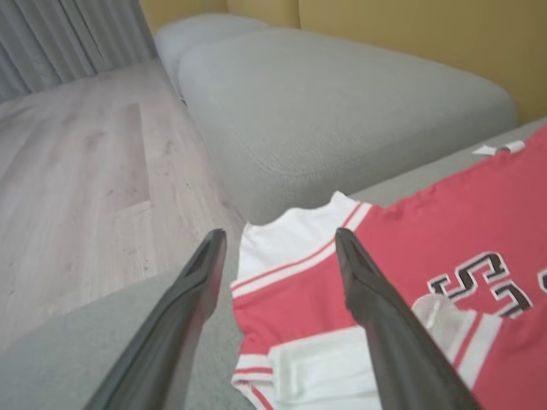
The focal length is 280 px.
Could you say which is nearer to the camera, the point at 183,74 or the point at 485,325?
the point at 485,325

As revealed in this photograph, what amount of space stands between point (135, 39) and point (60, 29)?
2.061 feet

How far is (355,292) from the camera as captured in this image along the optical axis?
0.08 metres

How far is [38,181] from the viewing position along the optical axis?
1271 mm

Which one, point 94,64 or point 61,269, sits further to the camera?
point 94,64

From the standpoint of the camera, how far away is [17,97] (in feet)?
8.68

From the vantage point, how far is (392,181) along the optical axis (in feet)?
1.16

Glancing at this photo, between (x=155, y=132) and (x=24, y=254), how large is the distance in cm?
81.0

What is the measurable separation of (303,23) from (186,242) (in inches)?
43.67

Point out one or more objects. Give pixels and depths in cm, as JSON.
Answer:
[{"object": "grey curtain", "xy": [29, 45], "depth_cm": 249.5}, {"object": "yellow wall", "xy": [429, 33], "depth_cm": 71.0}, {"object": "wood floor", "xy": [29, 170], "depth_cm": 136.7}]

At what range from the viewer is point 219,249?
0.10m

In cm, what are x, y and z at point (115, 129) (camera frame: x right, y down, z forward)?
(-89.5, -42.8, 159.5)

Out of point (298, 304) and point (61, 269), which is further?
point (61, 269)

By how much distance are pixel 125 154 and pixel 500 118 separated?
1.40m

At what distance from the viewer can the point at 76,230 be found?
94.5cm

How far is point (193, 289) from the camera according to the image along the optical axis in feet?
0.26

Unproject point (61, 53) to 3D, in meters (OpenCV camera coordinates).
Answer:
(-1.995, -1.425, 2.622)

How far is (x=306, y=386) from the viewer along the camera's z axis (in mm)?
167
